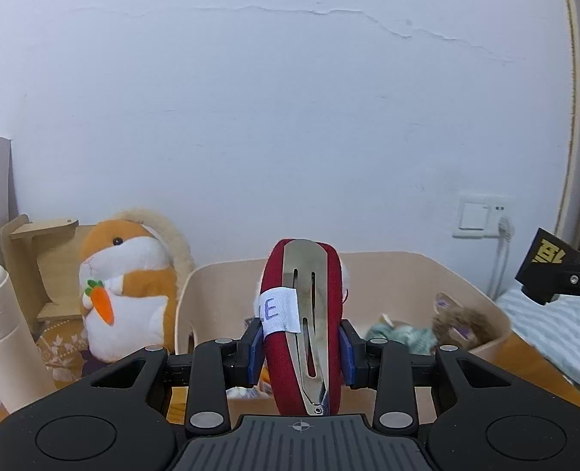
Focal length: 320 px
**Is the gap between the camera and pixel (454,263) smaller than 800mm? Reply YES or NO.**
YES

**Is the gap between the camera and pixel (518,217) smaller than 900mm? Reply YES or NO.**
YES

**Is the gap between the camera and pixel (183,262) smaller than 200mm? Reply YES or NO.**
NO

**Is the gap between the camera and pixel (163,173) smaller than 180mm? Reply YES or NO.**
NO

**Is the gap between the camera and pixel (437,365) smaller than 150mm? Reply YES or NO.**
YES

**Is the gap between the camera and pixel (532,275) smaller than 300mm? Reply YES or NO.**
YES

